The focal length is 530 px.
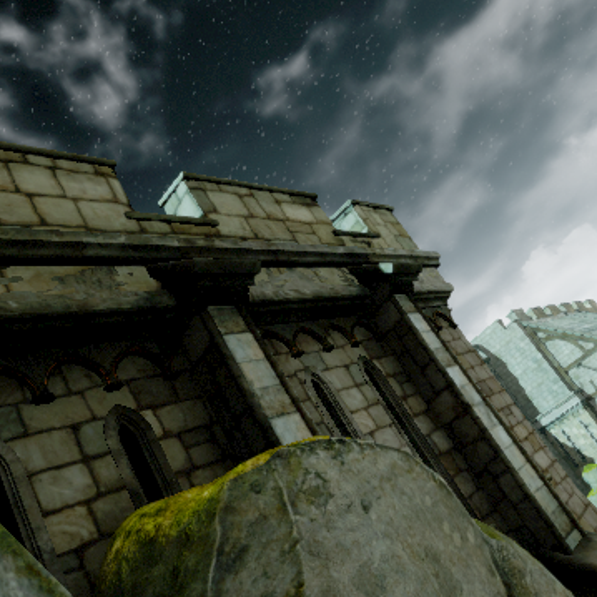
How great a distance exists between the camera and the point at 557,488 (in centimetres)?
717

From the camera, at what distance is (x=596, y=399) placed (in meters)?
32.4

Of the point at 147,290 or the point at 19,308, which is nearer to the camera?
the point at 19,308

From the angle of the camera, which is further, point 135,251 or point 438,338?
point 438,338

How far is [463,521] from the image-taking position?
318cm

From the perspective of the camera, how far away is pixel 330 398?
5.97 meters

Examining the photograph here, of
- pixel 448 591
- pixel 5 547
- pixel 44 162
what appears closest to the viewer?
pixel 5 547

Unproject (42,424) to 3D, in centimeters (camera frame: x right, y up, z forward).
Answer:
(-183, -94, 409)

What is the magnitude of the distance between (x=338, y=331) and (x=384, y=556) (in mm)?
4288

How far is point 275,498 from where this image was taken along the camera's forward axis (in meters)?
2.66

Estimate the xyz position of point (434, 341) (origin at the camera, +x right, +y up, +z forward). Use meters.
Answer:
(1.90, -0.61, 7.11)

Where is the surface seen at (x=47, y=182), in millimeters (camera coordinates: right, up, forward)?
(-2347, 1084, 5533)

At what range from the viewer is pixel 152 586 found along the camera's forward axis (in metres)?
2.71

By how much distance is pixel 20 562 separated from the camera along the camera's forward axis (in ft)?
4.20

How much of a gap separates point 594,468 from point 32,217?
33329mm

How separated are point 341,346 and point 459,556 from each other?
3.87 meters

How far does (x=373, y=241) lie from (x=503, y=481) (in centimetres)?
425

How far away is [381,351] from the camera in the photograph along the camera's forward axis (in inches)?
279

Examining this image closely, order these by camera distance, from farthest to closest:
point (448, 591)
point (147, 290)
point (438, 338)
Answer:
1. point (438, 338)
2. point (147, 290)
3. point (448, 591)

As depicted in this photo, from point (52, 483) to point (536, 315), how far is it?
4052 centimetres

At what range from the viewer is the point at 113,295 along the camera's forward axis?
16.4 feet

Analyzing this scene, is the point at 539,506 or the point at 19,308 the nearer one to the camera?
the point at 19,308

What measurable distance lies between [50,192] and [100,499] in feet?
9.89
